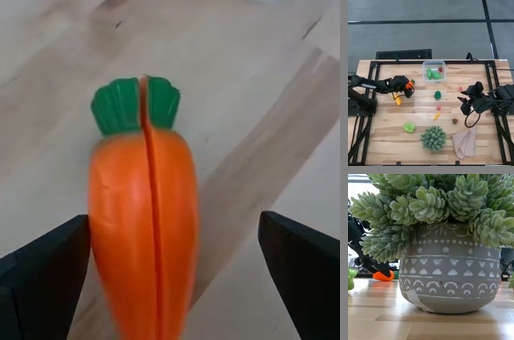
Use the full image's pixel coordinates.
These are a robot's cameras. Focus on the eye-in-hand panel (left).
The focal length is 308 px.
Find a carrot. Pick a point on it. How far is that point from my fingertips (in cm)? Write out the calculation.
Where the fingertips would meet: at (173, 227), depth: about 11.0 cm
Carrot: at (145, 240), depth: about 8.9 cm
Forward = object depth - fingertip depth = 8.9 - 11.0 = -2.1 cm
Right of the fingertips: about -1.0 cm
Down from the fingertips: about 0.0 cm
Distance = sqrt(forward^2 + right^2 + down^2) = sqrt((-2.1)^2 + (-1.0)^2 + 0.0^2) = 2.3 cm
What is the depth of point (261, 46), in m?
0.156
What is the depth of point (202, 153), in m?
0.135
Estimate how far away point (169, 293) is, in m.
0.090
